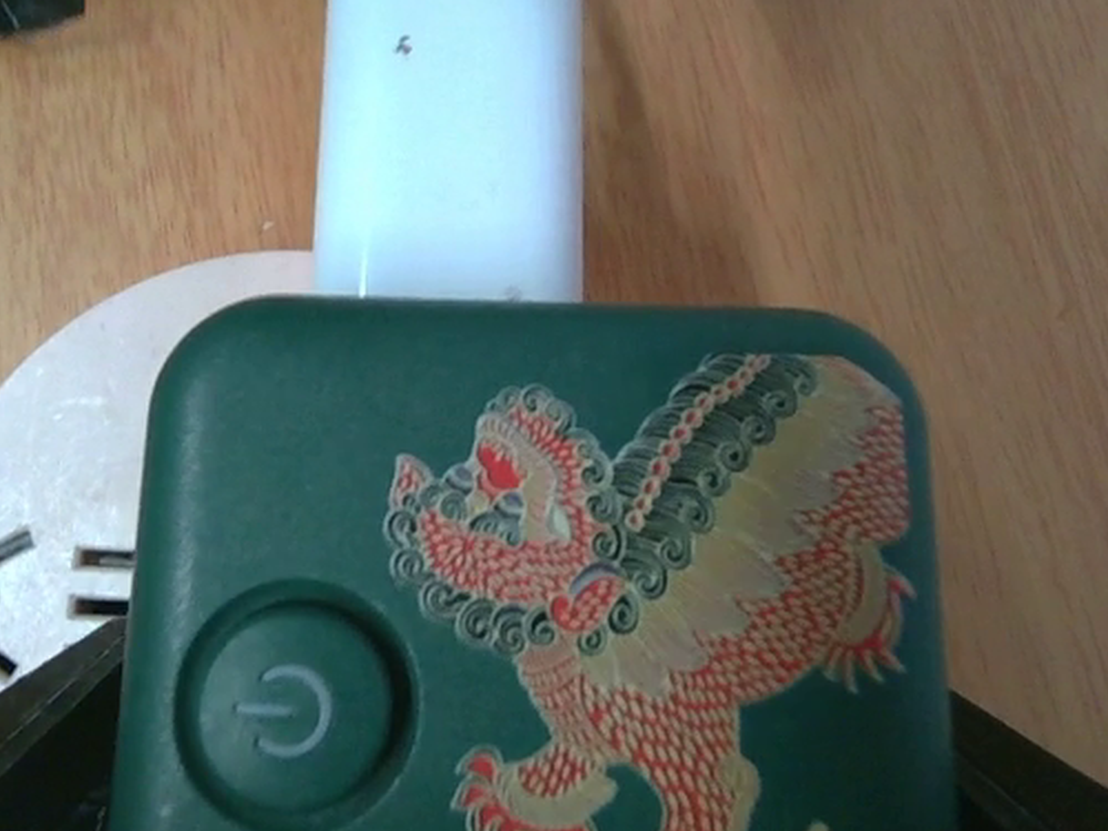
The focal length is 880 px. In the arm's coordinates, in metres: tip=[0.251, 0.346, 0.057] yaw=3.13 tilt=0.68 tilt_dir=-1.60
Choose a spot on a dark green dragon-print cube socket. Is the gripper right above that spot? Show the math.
Dark green dragon-print cube socket: pixel (530, 601)
Spot straight below the gripper: (473, 666)
Offset right in the picture ≈ 0.003 m
Offset up in the picture ≈ 0.008 m
Picture right, in the arm's axes = (cos(yaw), sin(yaw)) = (cos(3.13), sin(3.13)) = (-1.000, 0.012)
Picture up, in the arm's axes = (-sin(yaw), cos(yaw)) = (-0.012, -1.000)
Move = offset right · picture right + offset up · picture up = 0.003 · (-1.000, 0.012) + 0.008 · (-0.012, -1.000) = (-0.003, -0.008) m
Goal = tip + move = (0.251, 0.346) + (-0.003, -0.008) = (0.248, 0.338) m
Length of the move = √((-0.003)² + (-0.008)²) = 0.009 m
Lined up (within 0.02 m)? 0.009 < 0.02, so yes
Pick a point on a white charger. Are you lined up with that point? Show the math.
White charger: pixel (453, 96)
Spot straight below the gripper: (473, 666)
Offset right in the picture ≈ -0.003 m
Offset up in the picture ≈ 0.054 m
Picture right, in the arm's axes = (cos(yaw), sin(yaw)) = (cos(3.13), sin(3.13)) = (-1.000, 0.012)
Picture up, in the arm's axes = (-sin(yaw), cos(yaw)) = (-0.012, -1.000)
Move = offset right · picture right + offset up · picture up = -0.003 · (-1.000, 0.012) + 0.054 · (-0.012, -1.000) = (0.002, -0.054) m
Goal = tip + move = (0.251, 0.346) + (0.002, -0.054) = (0.253, 0.292) m
Length of the move = √(0.002² + (-0.054)²) = 0.054 m
Lined up (within 0.02 m)? 0.054 ≥ 0.02, so no
